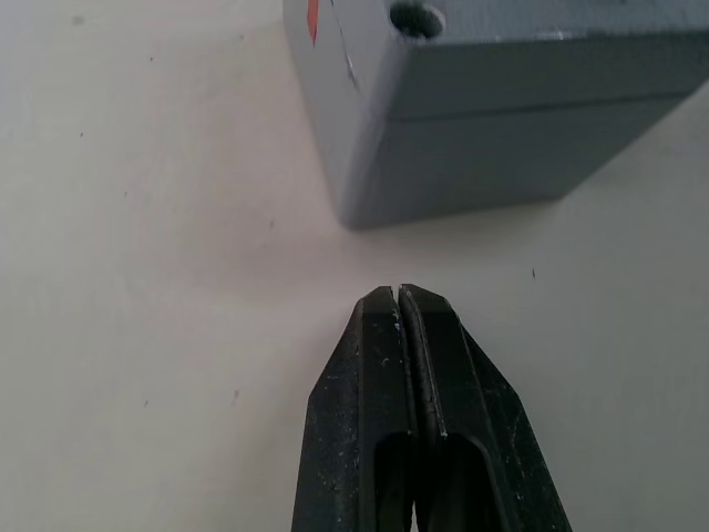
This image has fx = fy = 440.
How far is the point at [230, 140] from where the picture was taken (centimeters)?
12.5 cm or so.
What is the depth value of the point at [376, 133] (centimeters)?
I'd say 8.0 cm.
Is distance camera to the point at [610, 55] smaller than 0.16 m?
Yes.
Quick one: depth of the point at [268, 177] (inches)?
Estimated at 4.8 in.
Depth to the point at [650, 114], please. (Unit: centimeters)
Depth: 9.5 cm.
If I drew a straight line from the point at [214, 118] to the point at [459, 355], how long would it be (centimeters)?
The distance is about 10.0 cm.
